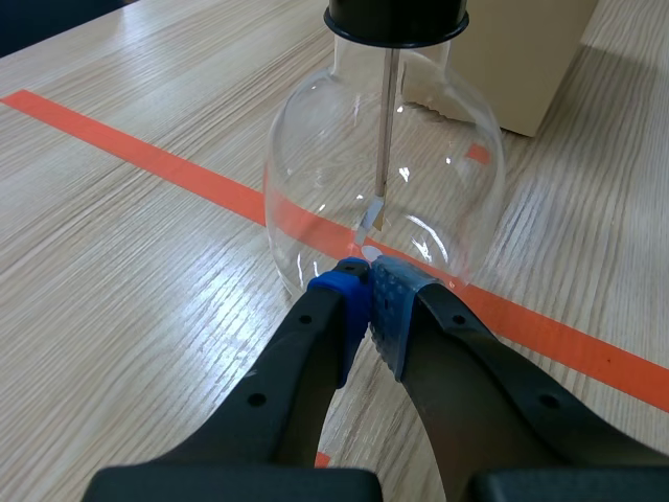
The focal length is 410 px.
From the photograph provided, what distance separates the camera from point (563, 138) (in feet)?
0.900

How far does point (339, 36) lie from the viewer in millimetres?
109

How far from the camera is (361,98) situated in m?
0.119

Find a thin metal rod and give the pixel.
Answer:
(385, 136)

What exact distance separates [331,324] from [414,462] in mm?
74

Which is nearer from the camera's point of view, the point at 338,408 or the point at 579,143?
the point at 338,408

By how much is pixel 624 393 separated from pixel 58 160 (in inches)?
12.88

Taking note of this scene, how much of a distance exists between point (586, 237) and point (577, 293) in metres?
0.040

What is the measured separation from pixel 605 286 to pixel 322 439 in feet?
0.503

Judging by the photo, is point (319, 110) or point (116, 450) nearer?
point (319, 110)

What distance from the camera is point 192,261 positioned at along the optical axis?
0.205 meters

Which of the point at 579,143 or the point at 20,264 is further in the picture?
the point at 579,143

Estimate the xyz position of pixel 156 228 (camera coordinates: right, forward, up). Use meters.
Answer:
(-0.097, 0.219, 0.017)

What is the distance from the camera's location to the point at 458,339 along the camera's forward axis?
0.317 ft

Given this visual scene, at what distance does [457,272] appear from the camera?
0.199 meters

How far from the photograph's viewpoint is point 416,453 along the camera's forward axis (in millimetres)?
150

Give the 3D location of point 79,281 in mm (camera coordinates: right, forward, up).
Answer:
(-125, 197, -11)

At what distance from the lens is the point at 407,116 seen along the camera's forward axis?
4.78 inches
